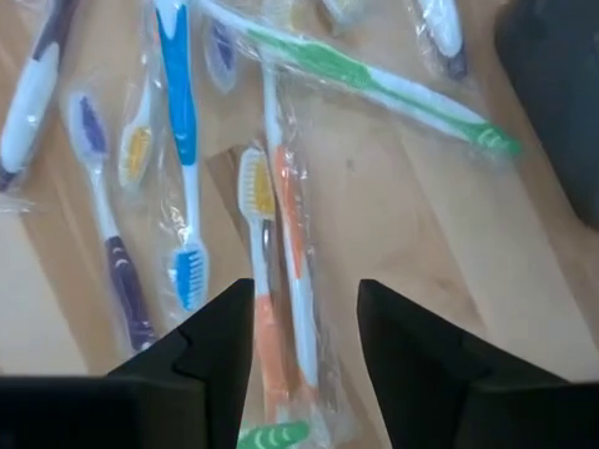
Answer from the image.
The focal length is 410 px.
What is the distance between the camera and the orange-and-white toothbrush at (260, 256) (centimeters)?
Roughly 18.5 centimeters.
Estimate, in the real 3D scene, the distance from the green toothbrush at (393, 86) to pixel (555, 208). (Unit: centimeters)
Roughly 9.7 centimeters.
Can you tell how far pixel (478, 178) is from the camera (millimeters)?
Roughly 195 millimeters.
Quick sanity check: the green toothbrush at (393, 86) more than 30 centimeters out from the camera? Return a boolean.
False
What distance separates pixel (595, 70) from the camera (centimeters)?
Roughly 19.8 centimeters.
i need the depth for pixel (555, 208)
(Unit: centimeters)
Roughly 19.8 centimeters.
